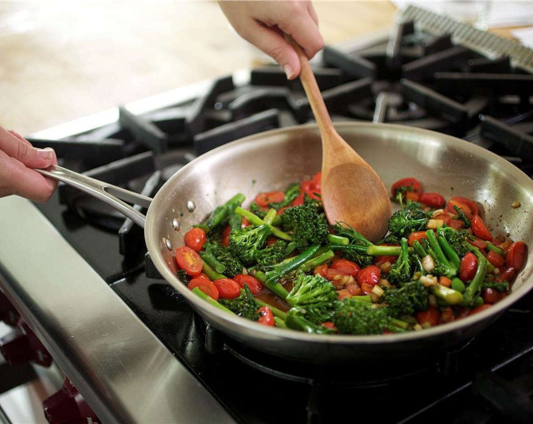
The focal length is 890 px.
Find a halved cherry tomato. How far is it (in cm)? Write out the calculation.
Pixel: (346, 267)
Edge pixels: (331, 263), (359, 270)
Size in the image = sqrt((359 - 331)^2 + (270 - 263)^2) = 29 px
Actual size: about 2.2 cm
Distance from the camera = focal length * actual size / size in the image = 890 * 2.2 / 29 = 67.5 cm
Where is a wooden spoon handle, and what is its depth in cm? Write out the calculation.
Pixel: (312, 92)
Edge pixels: (288, 35), (328, 134)
Size in the image = sqrt((328 - 288)^2 + (134 - 35)^2) = 107 px
Actual size: about 9.1 cm
Distance from the camera = focal length * actual size / size in the image = 890 * 9.1 / 107 = 75.7 cm
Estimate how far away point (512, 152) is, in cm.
80.1
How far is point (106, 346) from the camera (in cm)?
63.2
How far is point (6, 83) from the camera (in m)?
0.951
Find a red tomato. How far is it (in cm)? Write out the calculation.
Pixel: (462, 206)
Edge pixels: (448, 201), (479, 212)
Size in the image = sqrt((479 - 448)^2 + (212 - 201)^2) = 33 px
Actual size: about 2.7 cm
Distance from the camera = focal length * actual size / size in the image = 890 * 2.7 / 33 = 72.8 cm
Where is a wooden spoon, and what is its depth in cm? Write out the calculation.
Pixel: (345, 171)
Edge pixels: (287, 36), (375, 240)
Size in the image = sqrt((375 - 287)^2 + (240 - 36)^2) = 222 px
Actual size: about 18.2 cm
Distance from the camera = focal length * actual size / size in the image = 890 * 18.2 / 222 = 73.0 cm
